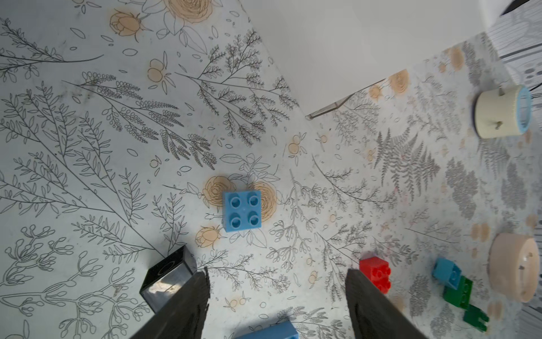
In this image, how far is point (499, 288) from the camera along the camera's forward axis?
1.293ft

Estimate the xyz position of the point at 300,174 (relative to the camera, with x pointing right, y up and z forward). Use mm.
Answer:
(29, -4, 212)

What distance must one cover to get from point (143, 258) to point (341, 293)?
22.1 cm

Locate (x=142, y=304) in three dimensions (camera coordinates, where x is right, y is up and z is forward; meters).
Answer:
(-0.106, -0.101, 0.153)

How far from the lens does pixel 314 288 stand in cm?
22.1

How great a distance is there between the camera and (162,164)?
15.8 cm

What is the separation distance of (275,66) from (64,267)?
0.760 feet

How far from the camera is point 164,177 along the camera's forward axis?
0.159m

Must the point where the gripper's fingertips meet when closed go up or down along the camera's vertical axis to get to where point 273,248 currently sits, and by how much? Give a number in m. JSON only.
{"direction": "down", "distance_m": 0.026}

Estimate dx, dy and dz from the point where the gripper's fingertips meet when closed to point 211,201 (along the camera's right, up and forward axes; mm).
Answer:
(-58, 24, 79)

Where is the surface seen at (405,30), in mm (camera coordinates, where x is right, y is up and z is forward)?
(71, 70, 102)

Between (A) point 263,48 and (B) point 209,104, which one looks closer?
(B) point 209,104

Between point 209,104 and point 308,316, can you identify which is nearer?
point 209,104

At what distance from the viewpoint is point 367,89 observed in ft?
0.829

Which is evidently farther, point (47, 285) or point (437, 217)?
point (437, 217)

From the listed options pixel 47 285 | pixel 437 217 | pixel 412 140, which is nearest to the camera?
pixel 47 285

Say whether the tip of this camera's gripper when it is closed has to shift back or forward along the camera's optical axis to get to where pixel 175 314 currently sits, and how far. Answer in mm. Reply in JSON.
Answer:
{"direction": "back", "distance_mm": 30}

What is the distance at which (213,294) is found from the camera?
176mm

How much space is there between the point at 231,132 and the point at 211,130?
0.018 metres

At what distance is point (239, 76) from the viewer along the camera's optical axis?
0.184m

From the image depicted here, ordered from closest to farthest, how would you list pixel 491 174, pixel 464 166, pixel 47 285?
1. pixel 47 285
2. pixel 464 166
3. pixel 491 174

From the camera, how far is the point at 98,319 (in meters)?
0.142

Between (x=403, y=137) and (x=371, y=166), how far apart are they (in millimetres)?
76

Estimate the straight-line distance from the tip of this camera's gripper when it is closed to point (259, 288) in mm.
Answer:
117

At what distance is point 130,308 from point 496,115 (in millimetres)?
572

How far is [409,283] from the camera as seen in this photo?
11.47 inches

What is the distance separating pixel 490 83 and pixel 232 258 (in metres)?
0.590
